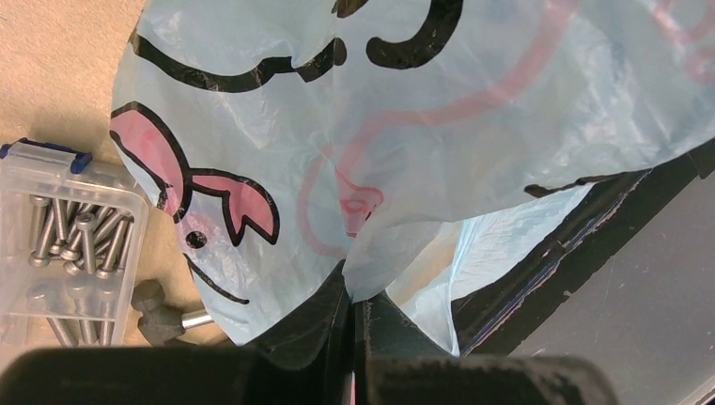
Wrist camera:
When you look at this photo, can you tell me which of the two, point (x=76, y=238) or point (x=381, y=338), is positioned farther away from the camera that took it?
Point (x=76, y=238) is farther.
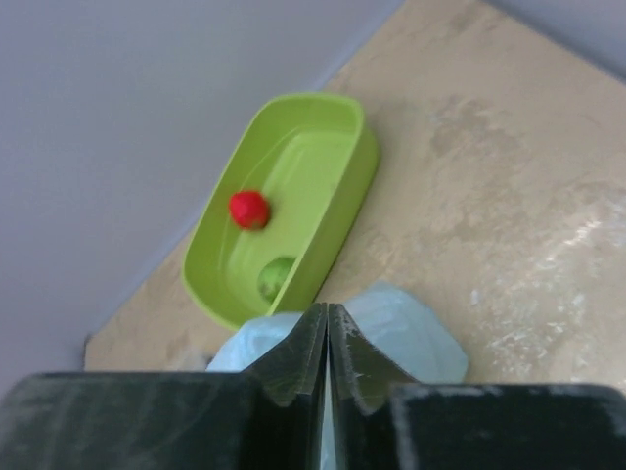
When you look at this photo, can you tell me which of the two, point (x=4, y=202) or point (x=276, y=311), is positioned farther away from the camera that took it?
Point (x=4, y=202) is farther.
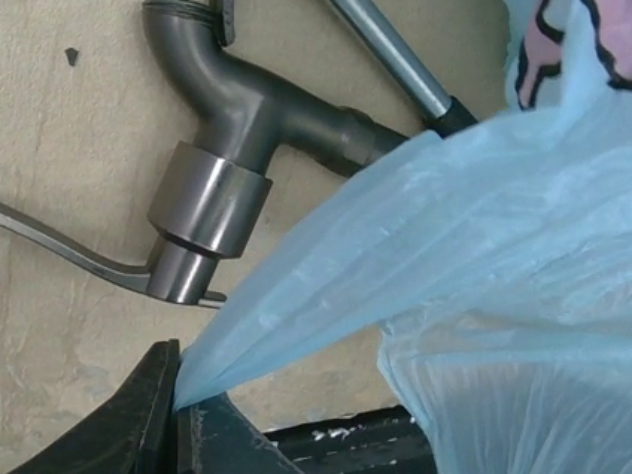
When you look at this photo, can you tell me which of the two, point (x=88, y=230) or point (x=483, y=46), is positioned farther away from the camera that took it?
Point (x=483, y=46) is farther.
